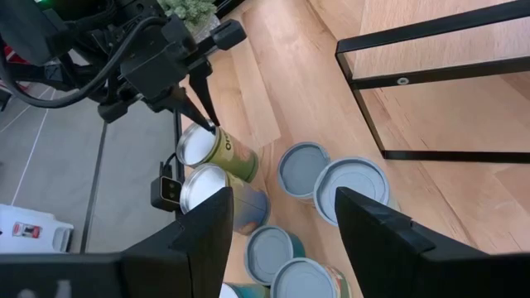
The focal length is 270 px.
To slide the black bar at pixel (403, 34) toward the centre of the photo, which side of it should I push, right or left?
Right
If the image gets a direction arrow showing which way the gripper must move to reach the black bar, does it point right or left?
Right
